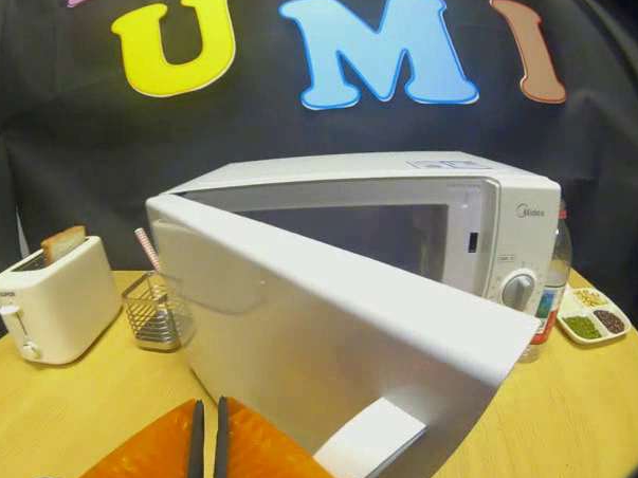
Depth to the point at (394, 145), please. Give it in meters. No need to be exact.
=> 0.65 meters
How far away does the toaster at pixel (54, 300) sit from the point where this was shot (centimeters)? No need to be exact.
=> 36 centimeters
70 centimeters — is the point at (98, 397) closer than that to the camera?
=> Yes
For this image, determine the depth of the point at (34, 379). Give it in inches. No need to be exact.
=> 13 inches
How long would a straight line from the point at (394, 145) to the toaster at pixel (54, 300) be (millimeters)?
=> 651 millimeters
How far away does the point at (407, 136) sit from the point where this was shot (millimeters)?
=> 638 millimeters
